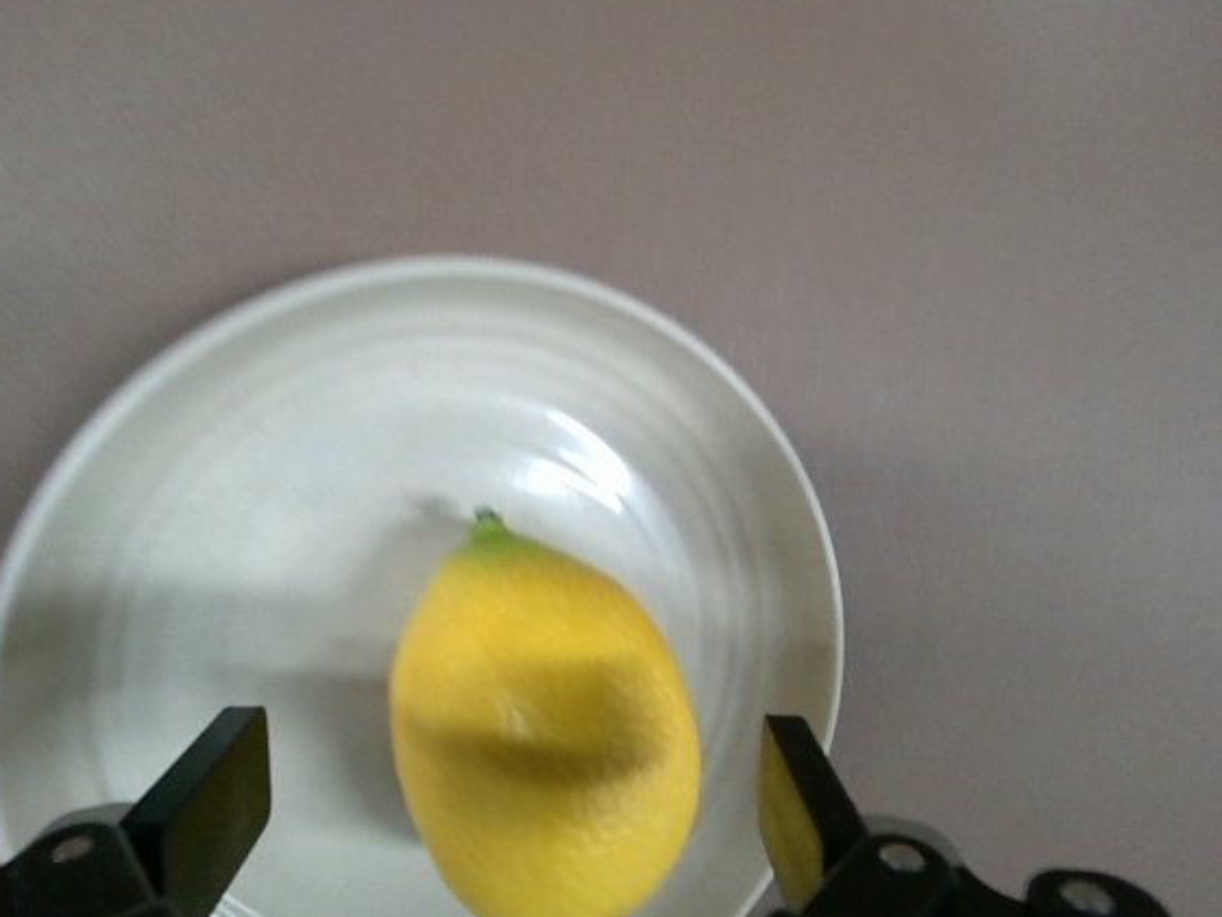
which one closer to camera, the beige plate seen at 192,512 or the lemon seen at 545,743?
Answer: The lemon sits closer.
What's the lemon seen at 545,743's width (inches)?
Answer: It measures about 2.7 inches.
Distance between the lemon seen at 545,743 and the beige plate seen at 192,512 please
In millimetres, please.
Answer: Approximately 93 millimetres.
